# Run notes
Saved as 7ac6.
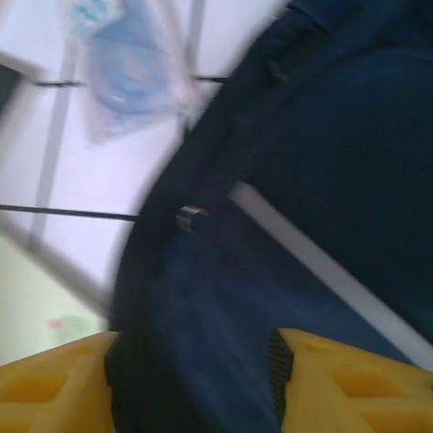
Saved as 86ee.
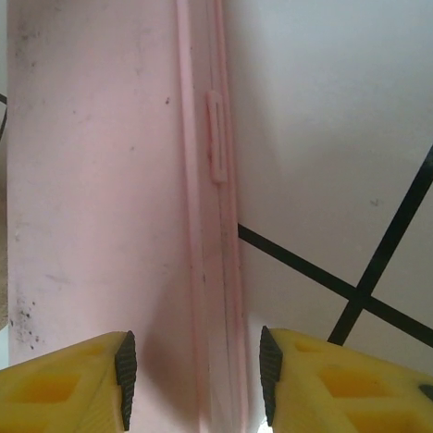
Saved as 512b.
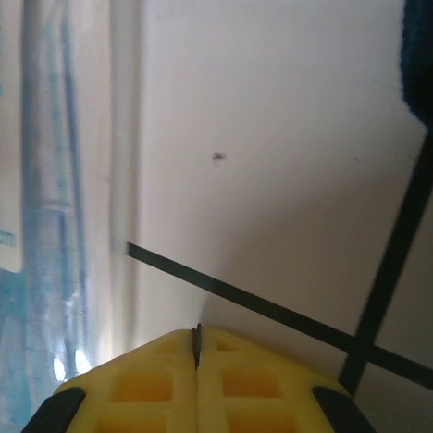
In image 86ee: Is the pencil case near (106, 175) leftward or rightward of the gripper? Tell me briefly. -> Left!
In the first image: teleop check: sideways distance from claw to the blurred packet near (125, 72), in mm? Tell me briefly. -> It comes to 49 mm left.
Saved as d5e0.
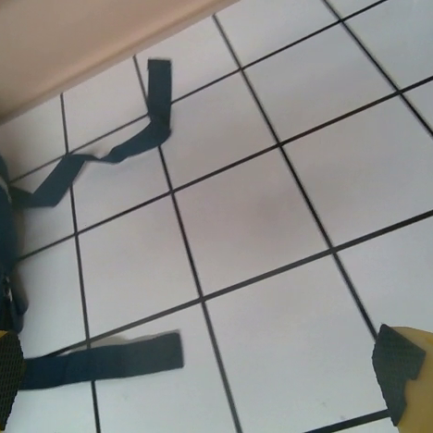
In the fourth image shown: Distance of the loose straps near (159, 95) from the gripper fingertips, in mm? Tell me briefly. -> roughly 323 mm
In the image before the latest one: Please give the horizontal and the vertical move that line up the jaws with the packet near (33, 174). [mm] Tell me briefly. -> 53 mm left and 31 mm up should do it.
